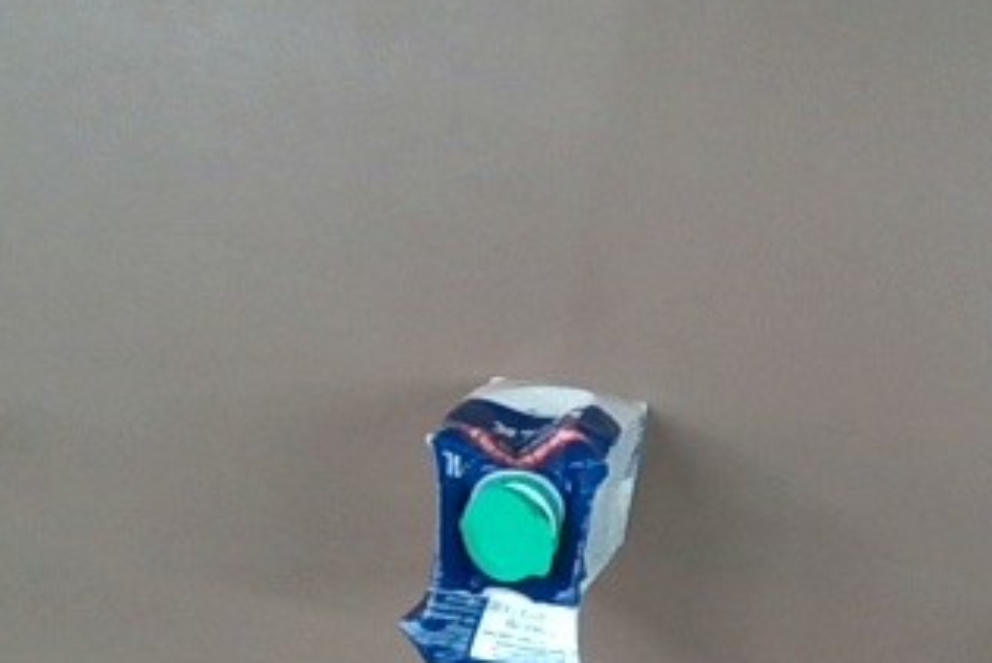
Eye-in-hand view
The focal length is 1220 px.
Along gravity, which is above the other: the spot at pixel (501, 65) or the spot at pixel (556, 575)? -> It's the spot at pixel (556, 575).
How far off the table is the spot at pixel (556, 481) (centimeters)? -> It's 19.3 centimeters up.
